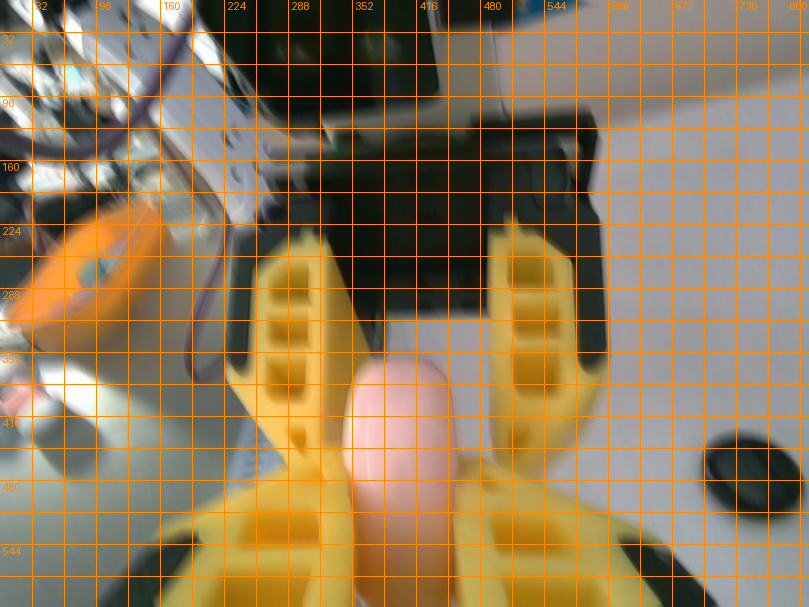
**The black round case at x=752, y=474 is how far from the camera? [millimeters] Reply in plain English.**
The black round case at x=752, y=474 sits about 286mm away.

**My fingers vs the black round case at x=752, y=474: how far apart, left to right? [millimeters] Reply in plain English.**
My estimate is 201mm right.

